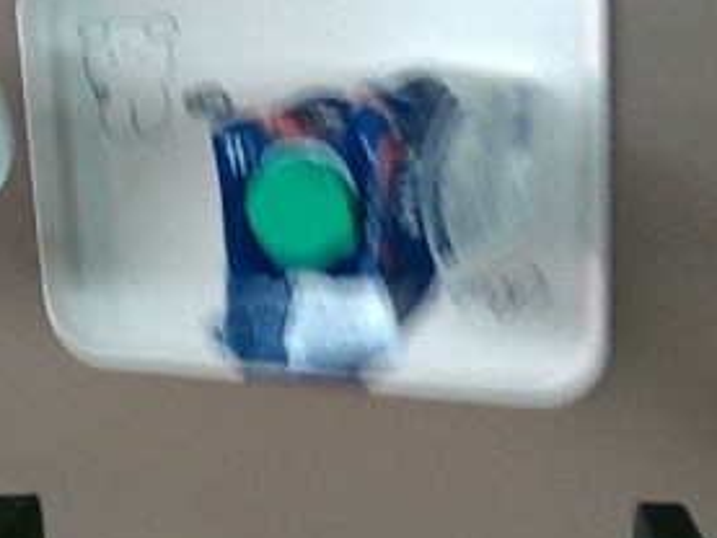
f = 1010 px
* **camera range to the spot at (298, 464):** 0.55m
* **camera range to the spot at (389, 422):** 0.53m
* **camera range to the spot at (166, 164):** 0.54m
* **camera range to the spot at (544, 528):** 0.51m
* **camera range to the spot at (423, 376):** 0.51m
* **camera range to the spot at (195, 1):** 0.51m
